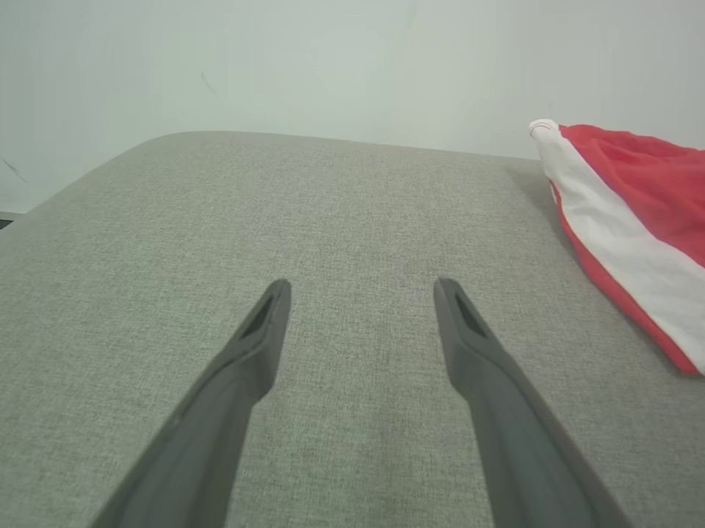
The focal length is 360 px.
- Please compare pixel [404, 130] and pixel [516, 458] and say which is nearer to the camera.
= pixel [516, 458]
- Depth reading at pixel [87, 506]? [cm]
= 14
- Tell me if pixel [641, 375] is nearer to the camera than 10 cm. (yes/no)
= No.
